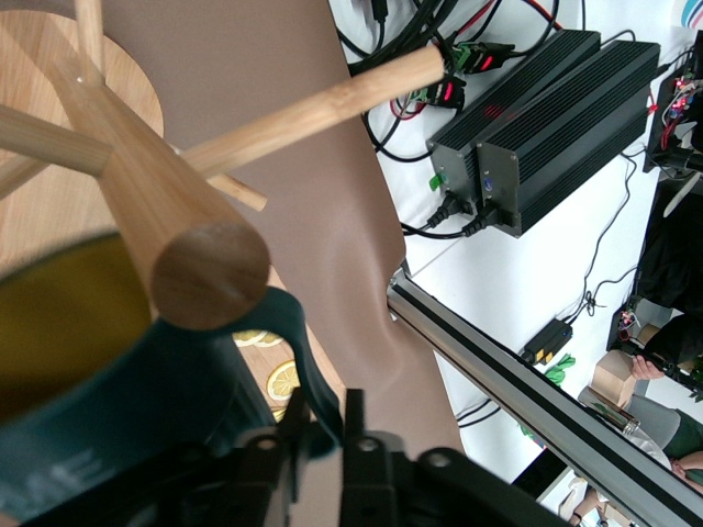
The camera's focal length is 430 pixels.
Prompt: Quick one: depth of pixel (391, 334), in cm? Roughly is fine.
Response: Somewhere near 61 cm.

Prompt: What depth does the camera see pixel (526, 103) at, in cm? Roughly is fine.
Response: Roughly 47 cm from the viewpoint.

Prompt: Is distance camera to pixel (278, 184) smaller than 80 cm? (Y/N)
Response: Y

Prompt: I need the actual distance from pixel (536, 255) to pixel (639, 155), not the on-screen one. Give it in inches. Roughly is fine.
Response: Approximately 12 in.

